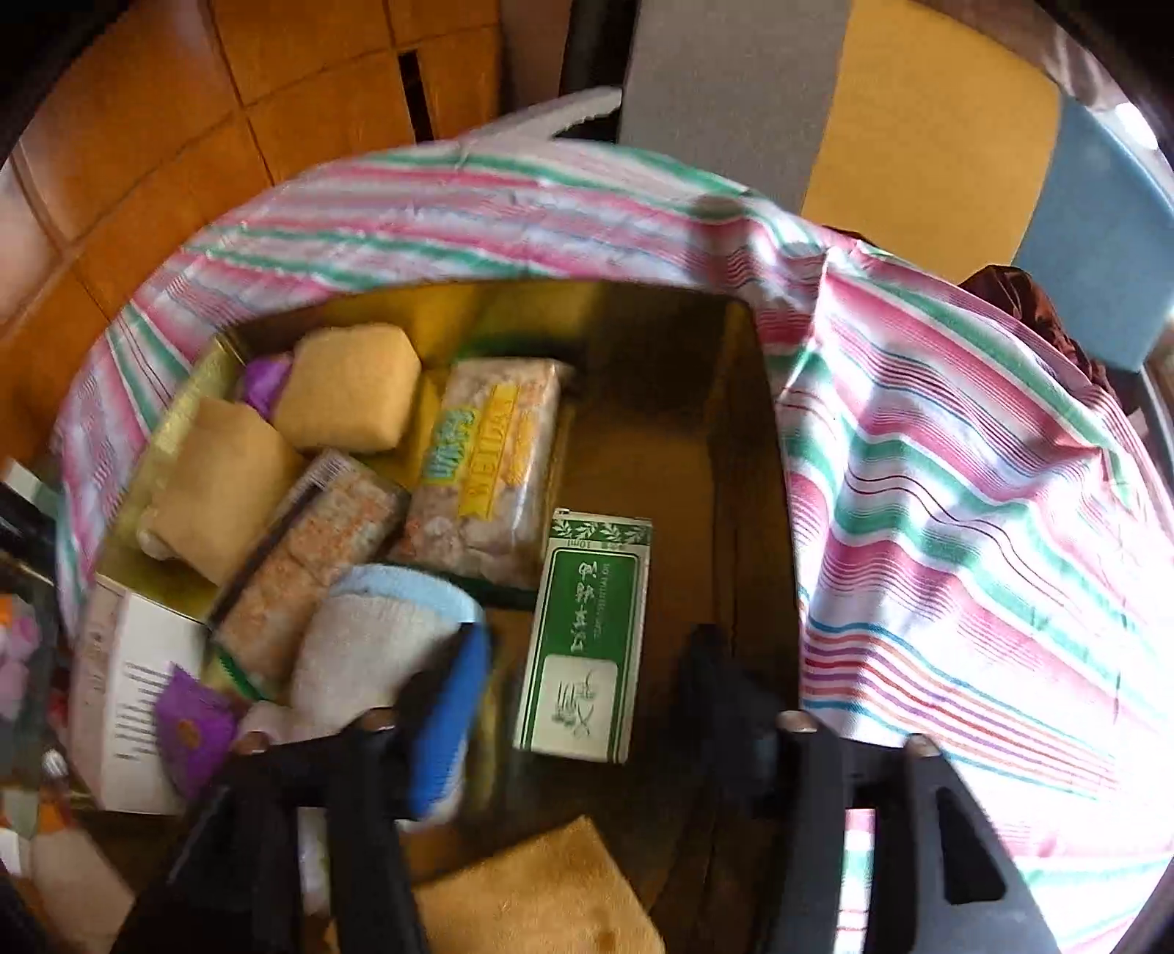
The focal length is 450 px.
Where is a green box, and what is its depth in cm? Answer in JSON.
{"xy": [577, 704], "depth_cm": 11.0}
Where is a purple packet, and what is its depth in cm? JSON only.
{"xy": [266, 376], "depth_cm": 17.4}
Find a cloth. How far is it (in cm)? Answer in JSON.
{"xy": [923, 488], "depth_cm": 16.4}
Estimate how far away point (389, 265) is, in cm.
26.1
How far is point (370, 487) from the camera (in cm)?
16.0
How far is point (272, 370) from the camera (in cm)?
17.6
